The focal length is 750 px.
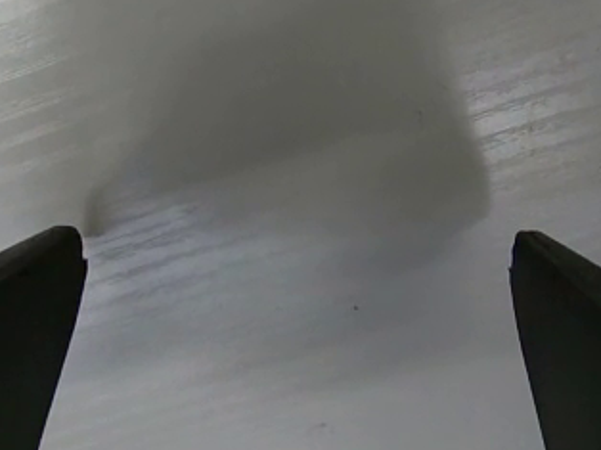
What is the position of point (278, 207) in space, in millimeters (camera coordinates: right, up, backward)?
(-5, 4, -158)

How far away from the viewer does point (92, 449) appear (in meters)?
0.185

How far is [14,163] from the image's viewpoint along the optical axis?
15.1 centimetres

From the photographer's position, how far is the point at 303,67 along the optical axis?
0.475 feet

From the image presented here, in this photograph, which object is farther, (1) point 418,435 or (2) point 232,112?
(1) point 418,435

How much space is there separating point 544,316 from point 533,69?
0.050 meters

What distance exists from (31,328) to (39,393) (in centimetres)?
1.2

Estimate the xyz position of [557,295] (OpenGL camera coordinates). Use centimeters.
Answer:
(4.1, -1.1, -12.1)

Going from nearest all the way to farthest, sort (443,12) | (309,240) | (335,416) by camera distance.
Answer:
(443,12) < (309,240) < (335,416)

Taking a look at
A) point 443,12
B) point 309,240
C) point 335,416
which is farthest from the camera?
point 335,416

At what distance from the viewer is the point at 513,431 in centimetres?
19.0

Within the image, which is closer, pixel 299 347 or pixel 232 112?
pixel 232 112

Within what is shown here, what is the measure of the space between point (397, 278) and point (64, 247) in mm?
71

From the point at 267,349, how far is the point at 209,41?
2.84 inches

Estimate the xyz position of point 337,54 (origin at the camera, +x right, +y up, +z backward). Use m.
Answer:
(0.007, 0.033, -0.144)

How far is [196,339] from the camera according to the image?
173 mm

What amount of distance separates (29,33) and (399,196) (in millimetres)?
80

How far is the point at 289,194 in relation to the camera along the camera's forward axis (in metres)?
0.157

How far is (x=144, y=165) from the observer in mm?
153

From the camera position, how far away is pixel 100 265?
163mm

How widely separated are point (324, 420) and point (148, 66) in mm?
95

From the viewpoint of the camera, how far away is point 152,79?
0.474ft

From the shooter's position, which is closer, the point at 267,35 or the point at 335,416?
the point at 267,35
